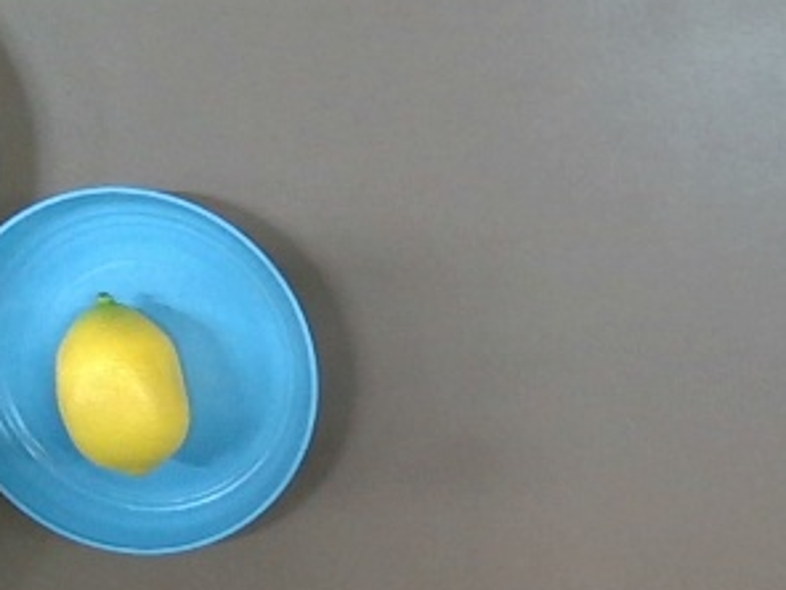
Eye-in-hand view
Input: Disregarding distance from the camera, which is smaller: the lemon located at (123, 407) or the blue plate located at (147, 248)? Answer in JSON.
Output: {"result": "lemon"}
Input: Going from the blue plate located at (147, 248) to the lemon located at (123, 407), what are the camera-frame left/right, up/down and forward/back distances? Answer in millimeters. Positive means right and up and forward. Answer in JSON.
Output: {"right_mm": -1, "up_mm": -83, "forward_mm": -32}
